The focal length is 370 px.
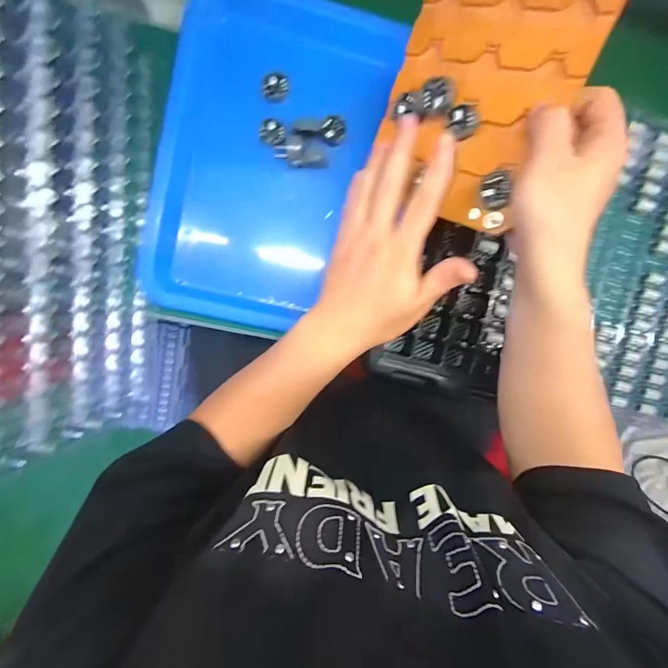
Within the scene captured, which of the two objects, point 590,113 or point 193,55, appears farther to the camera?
point 193,55

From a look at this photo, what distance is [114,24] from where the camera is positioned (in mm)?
316

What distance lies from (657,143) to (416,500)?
50.4 cm

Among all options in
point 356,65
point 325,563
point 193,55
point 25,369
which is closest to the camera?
point 325,563

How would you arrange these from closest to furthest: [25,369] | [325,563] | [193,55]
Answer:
[325,563] → [25,369] → [193,55]

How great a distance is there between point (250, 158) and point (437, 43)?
0.207 metres

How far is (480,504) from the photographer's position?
327 millimetres

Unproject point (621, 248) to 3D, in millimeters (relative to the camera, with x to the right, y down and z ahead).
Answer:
(353, -104, 454)

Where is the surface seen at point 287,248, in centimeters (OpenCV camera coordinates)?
(-5.5, -10.1, 43.9)

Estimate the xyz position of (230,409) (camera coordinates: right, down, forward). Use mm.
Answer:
(-95, 70, 342)

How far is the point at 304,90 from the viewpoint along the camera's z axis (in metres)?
0.397

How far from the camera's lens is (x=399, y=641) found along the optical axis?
0.706ft

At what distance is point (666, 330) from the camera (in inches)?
18.33

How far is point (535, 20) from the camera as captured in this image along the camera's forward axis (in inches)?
10.97

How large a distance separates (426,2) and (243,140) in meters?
0.208

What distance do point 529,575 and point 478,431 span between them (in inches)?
8.45

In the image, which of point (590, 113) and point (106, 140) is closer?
point (590, 113)

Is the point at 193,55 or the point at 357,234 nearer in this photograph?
the point at 357,234

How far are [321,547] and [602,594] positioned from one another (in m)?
0.196

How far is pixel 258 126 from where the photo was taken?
0.395m

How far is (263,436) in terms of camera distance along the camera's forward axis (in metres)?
0.355

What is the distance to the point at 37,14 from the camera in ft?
0.800

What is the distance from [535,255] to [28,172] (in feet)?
1.187
